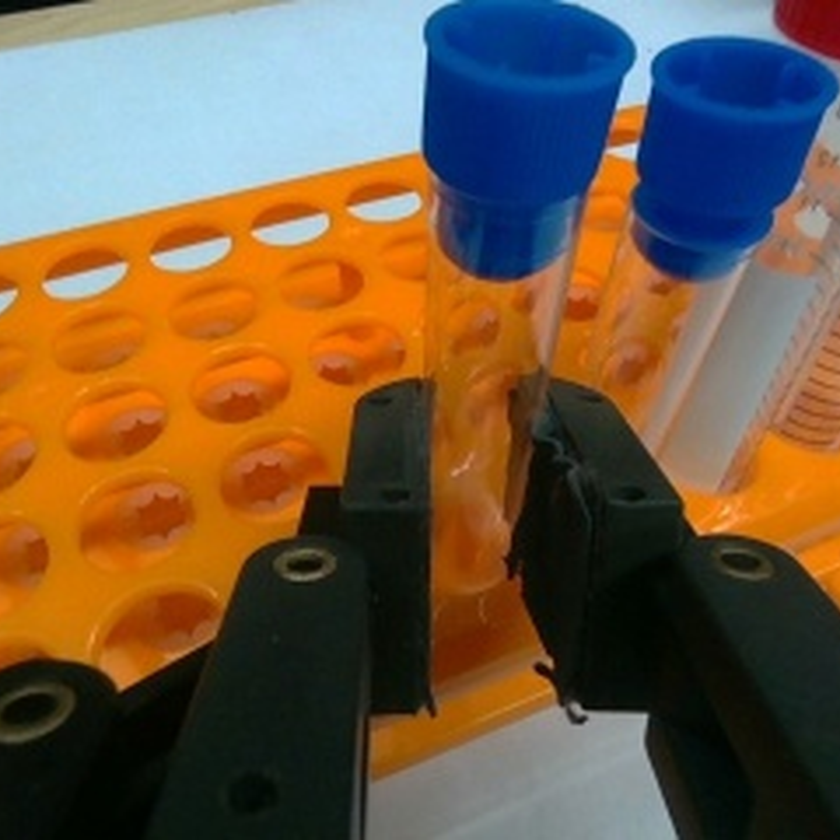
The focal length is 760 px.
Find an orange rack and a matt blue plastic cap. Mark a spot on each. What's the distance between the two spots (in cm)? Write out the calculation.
Orange rack: pixel (36, 418), depth ≈ 13.4 cm
Matt blue plastic cap: pixel (743, 96), depth ≈ 6.6 cm
Difference across the image ≈ 9.9 cm
Depth difference = 13.4 - 6.6 = 6.8 cm
Distance = √(difference across the image² + depth difference²) = √(9.9² + 6.8²) = 12.0 cm
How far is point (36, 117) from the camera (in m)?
0.30
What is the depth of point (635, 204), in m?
0.07
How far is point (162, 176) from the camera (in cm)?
27.0
